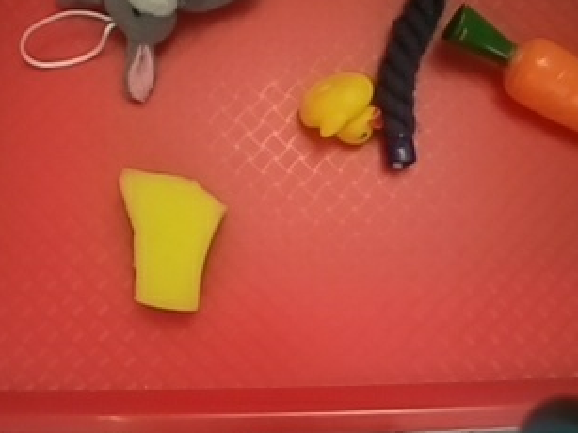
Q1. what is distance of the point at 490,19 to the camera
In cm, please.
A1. The depth is 29.8 cm.

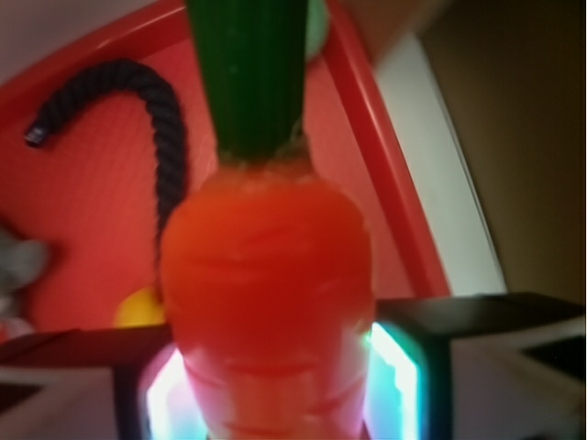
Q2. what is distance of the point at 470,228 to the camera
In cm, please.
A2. The depth is 20.2 cm.

